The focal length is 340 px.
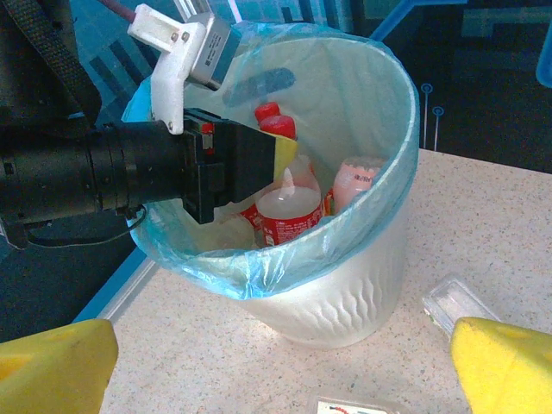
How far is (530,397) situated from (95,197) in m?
0.21

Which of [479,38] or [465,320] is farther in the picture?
[479,38]

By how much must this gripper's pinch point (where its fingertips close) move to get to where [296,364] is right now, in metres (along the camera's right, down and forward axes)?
(0.024, 0.172, 0.358)

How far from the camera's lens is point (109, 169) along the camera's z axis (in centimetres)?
19.9

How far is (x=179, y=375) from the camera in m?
0.49

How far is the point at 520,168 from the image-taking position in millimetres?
517

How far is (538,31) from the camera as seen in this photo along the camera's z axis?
1.232ft

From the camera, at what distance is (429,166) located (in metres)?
0.57

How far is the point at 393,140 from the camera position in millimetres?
332

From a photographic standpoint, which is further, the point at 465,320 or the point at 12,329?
the point at 12,329

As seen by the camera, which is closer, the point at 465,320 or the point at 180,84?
the point at 465,320

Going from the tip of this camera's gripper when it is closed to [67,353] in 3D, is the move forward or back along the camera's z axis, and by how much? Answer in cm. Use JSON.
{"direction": "back", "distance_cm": 2.0}

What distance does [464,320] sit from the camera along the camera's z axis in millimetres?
89

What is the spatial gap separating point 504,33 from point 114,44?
559mm

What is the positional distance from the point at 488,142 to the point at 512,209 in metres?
0.11

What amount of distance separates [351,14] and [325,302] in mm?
414

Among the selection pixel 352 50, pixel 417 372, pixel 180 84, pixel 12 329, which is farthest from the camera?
pixel 12 329

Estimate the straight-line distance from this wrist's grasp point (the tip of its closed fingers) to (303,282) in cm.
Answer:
13.5

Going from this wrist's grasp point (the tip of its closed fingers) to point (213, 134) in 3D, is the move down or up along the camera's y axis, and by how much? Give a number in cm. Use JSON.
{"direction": "up", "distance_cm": 8.3}

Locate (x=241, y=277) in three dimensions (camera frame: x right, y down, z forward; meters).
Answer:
(-0.023, 0.043, 0.216)

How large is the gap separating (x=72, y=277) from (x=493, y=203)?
2.344 ft

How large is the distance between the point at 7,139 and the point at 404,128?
24.6 cm

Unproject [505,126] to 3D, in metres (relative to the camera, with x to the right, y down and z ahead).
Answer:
(0.328, -0.121, 0.480)

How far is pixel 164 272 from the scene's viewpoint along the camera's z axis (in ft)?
2.03

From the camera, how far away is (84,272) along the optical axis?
62.4 cm

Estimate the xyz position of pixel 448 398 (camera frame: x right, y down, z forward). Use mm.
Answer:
(193, 212, 378)

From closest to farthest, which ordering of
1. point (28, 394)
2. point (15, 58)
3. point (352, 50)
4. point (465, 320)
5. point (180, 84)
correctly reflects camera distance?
1. point (28, 394)
2. point (465, 320)
3. point (15, 58)
4. point (180, 84)
5. point (352, 50)
